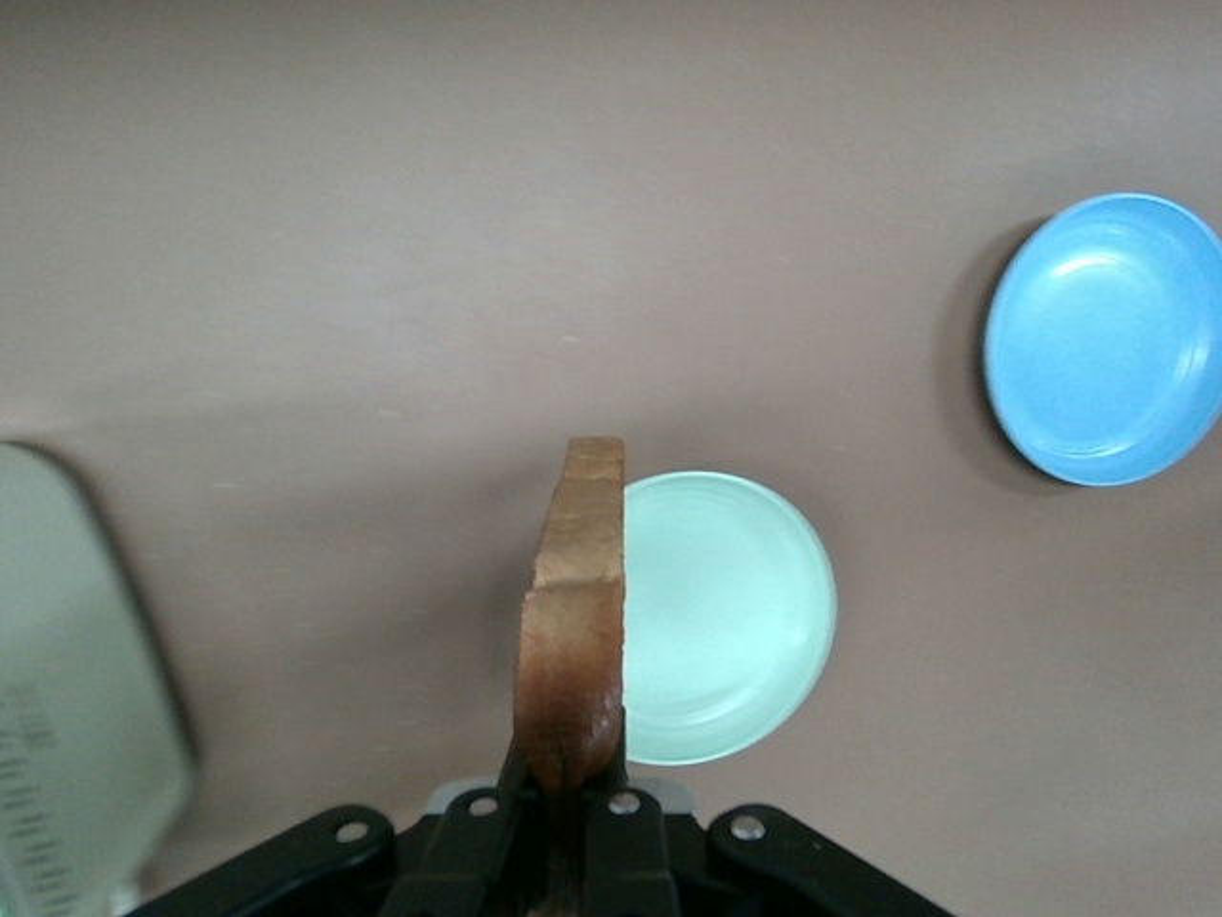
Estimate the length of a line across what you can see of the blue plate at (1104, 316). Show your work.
Physical span ~ 19.6 cm
Edge pixels: (1102, 197), (1102, 484)
Apparent span = 484 - 197 = 287 px
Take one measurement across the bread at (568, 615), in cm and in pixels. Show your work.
Physical span ~ 1.8 cm
Edge pixels: (521, 615), (620, 616)
Apparent span = sqrt((620 - 521)**2 + (616 - 615)**2) = 99 px
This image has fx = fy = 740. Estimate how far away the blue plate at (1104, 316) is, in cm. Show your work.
Depth = focal length * physical span / apparent span = 740 * 19.6 / 287 = 50.5 cm
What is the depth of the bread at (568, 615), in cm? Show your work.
Depth = focal length * physical span / apparent span = 740 * 1.8 / 99 = 13.5 cm
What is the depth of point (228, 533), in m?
0.445
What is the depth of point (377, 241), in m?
0.436
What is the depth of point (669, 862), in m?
0.099
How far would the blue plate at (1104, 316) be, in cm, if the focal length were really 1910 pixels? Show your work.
Depth = focal length * physical span / apparent span = 1910 * 19.6 / 287 = 130.4 cm
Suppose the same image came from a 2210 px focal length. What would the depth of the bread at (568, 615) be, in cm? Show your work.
Depth = focal length * physical span / apparent span = 2210 * 1.8 / 99 = 40.2 cm
